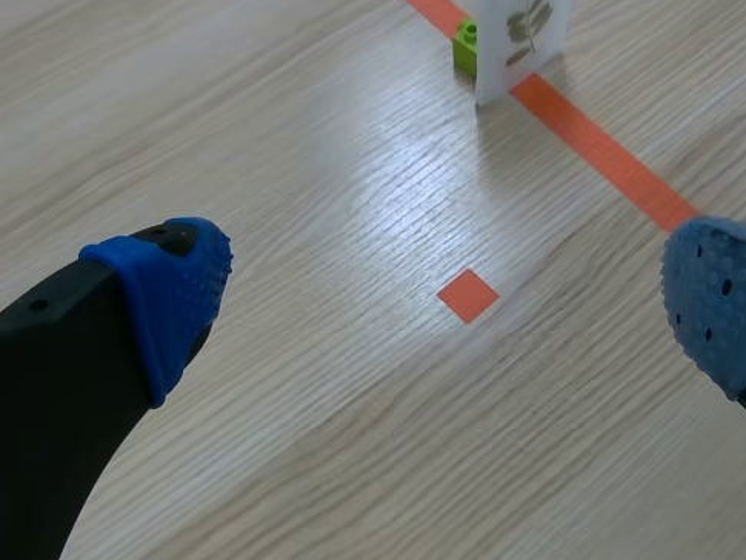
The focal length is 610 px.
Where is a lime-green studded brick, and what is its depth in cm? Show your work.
Location: (463, 45)
Opposite edges: (464, 19), (464, 70)
Size in the image = 70 - 19 = 51 px
True size: about 2.7 cm
Distance = focal length * true size / size in the image = 610 * 2.7 / 51 = 32.3 cm
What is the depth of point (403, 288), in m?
0.28
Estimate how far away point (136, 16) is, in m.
0.38
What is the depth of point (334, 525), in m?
0.24
